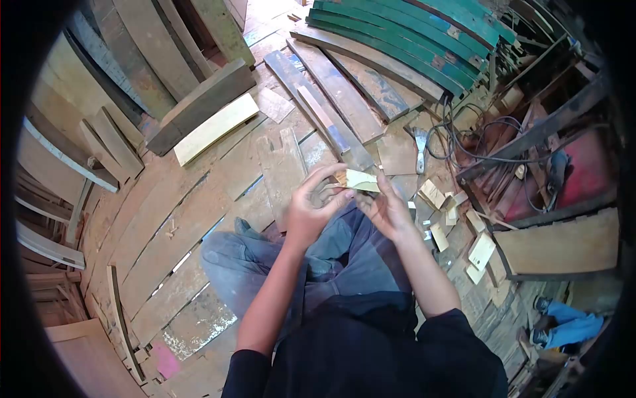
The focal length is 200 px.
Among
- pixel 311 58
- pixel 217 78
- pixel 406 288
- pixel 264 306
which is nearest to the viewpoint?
pixel 264 306

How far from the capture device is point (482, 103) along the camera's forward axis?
0.759 metres

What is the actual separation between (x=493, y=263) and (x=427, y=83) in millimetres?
835

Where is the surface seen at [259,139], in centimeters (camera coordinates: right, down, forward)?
(-24.1, -20.3, 69.4)

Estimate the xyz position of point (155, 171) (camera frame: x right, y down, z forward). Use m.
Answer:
(-0.851, -0.119, 0.746)

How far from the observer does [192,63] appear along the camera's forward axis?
26.93 inches

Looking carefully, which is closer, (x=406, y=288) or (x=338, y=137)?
(x=406, y=288)

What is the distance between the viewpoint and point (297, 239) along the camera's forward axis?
0.970 ft

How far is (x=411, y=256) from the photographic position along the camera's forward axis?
0.347 meters

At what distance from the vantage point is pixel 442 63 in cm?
56.5

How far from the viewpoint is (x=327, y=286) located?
1.443ft

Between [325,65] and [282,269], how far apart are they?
842mm

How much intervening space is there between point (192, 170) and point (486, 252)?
1.310 meters

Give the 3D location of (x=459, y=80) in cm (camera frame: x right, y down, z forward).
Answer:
(52.4, -44.6, 56.8)

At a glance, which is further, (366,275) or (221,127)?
(221,127)

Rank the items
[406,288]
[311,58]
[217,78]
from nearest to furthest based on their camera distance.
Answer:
1. [406,288]
2. [217,78]
3. [311,58]

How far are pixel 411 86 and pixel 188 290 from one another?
124.6 cm

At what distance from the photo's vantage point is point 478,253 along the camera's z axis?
632 millimetres

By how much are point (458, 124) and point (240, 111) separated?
94.4 centimetres

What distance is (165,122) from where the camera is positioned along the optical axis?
2.080ft

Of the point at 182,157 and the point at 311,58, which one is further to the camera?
the point at 311,58

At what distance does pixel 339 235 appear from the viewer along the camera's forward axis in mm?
572

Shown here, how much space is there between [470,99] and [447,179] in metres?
0.482
